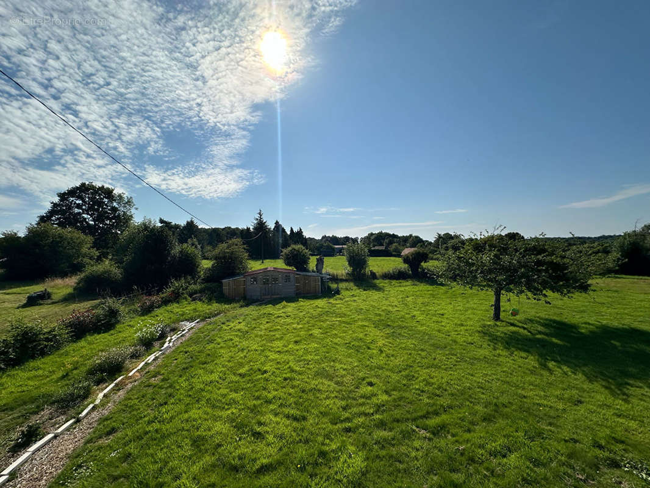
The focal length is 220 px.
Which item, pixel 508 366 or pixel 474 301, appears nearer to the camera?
pixel 508 366

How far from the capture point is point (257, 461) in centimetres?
498

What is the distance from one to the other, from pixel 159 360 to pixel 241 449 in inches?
293

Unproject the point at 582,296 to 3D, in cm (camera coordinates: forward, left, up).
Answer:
(2103, -2435, -499)

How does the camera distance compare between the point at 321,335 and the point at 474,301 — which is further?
the point at 474,301

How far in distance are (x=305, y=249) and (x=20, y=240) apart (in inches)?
1367

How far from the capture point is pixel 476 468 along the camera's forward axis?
4.80 metres

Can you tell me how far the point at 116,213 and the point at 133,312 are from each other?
1683 inches

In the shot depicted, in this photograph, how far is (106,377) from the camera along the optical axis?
8688 millimetres

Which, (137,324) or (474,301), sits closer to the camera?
(137,324)

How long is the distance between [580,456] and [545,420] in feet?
4.02

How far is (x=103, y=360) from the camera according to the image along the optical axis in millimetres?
9047

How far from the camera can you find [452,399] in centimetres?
707

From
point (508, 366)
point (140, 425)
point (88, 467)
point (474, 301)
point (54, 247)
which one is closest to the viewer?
point (88, 467)

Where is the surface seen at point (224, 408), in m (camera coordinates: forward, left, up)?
(6.74, 3.04, -4.98)

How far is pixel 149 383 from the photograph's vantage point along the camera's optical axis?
8375mm

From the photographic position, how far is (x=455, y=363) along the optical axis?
9.43 m

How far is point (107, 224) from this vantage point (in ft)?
148

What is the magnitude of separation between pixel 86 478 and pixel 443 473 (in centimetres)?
761

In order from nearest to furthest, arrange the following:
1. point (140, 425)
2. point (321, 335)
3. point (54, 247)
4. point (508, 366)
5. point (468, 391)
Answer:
point (140, 425), point (468, 391), point (508, 366), point (321, 335), point (54, 247)

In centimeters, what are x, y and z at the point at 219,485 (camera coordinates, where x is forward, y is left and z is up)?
(449, 214, -487)

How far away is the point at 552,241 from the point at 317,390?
17.5 metres

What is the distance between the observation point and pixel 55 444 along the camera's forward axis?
5.79 metres
